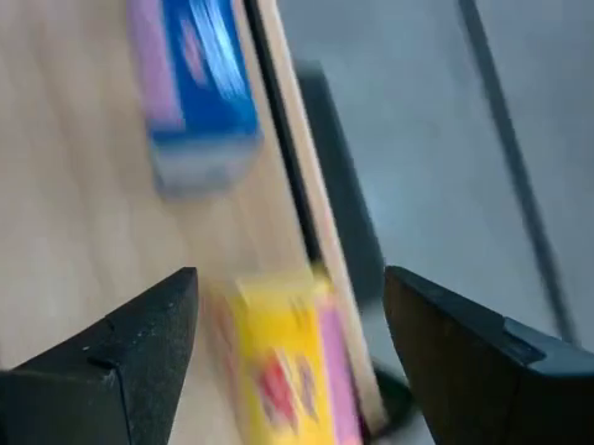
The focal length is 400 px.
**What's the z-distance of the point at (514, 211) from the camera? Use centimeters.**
Somewhere near 142.1 centimeters.

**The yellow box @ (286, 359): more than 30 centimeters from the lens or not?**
nope

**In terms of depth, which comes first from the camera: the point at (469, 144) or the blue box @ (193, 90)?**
The nearer one is the blue box @ (193, 90).

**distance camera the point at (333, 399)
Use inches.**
5.6 inches.

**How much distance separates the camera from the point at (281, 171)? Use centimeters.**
Maybe 27.9 centimeters.

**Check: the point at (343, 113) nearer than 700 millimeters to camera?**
nope

